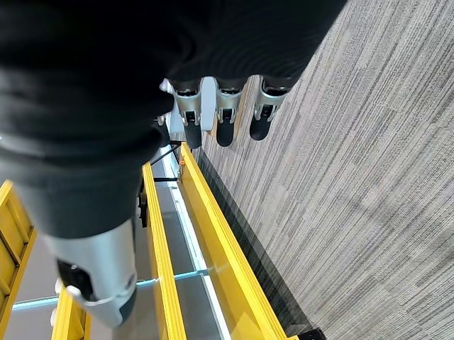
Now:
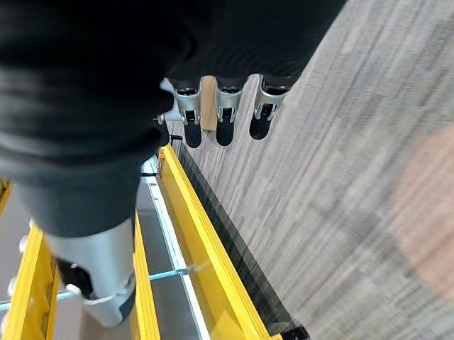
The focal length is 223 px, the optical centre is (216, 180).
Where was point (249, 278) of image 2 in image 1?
[267, 281]
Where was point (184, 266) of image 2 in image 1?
[205, 268]
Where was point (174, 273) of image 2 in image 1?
[196, 273]
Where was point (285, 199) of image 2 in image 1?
[301, 206]
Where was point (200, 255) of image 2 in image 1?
[219, 257]
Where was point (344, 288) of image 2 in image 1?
[359, 294]
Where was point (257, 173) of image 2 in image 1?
[274, 180]
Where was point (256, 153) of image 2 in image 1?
[273, 160]
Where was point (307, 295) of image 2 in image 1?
[324, 299]
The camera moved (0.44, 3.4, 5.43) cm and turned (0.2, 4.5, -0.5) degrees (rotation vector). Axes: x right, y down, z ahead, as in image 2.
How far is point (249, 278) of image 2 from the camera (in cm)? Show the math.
In image 1: (267, 281)
Lens distortion: small
With the camera's turn undone = (267, 281) rotated by (-0.2, -4.5, 0.5) degrees = (248, 281)
Shift in y = 281 - 278 = 3 px, too small to triangulate
Depth ≈ 98.0 cm
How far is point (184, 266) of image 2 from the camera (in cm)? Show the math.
In image 1: (205, 268)
Lens distortion: small
With the camera's turn undone = (205, 268) rotated by (-0.2, -4.5, 0.5) degrees = (187, 269)
Shift in x = 187 - 184 = 3 px, too small to triangulate
Depth ≈ 106.3 cm
